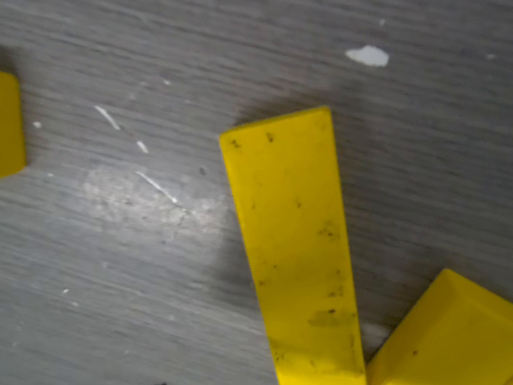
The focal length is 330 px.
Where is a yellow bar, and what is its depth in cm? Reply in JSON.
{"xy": [280, 159], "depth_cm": 8.8}
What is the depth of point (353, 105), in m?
0.09
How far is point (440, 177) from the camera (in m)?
0.10
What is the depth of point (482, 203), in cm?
9.6
